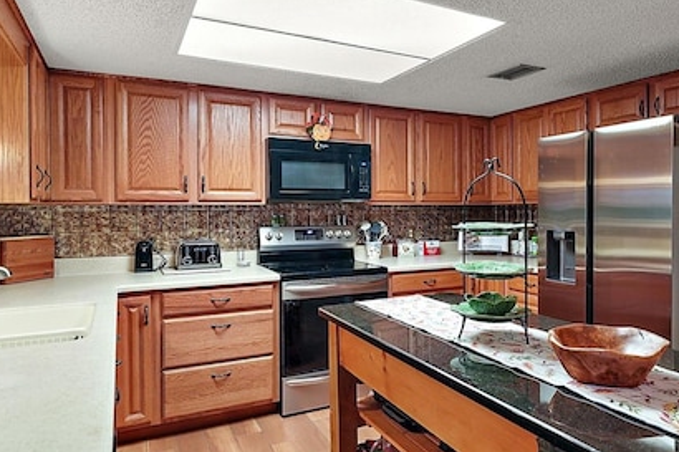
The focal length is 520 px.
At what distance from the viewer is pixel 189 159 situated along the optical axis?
338 centimetres

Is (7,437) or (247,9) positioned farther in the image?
(247,9)

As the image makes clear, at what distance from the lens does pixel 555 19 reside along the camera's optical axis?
81.6 inches

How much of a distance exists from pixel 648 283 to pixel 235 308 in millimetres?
2286

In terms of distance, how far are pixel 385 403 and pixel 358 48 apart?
169cm

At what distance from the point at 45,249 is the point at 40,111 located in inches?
34.4

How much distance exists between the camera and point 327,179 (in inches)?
145

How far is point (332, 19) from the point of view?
7.32 ft

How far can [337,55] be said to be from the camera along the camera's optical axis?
2734 millimetres

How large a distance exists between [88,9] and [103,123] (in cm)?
116

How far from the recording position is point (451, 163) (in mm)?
4189

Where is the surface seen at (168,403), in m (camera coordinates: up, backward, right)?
(-1.00, -3.09, -0.95)

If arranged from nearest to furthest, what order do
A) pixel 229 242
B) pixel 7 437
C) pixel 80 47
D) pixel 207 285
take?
pixel 7 437
pixel 80 47
pixel 207 285
pixel 229 242

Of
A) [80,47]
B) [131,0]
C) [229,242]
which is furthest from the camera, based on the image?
[229,242]

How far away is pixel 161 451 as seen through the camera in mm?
2947

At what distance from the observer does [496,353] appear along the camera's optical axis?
1427 millimetres

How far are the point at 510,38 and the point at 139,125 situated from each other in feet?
7.30

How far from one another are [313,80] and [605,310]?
2.15 metres

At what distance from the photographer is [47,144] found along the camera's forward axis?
9.61 ft

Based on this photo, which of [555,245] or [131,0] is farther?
[555,245]

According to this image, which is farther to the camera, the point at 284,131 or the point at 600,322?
the point at 284,131

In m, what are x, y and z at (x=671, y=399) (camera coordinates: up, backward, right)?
(-0.38, -1.06, 0.72)

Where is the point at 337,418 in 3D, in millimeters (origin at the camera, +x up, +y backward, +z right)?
(-768, -2115, -1)
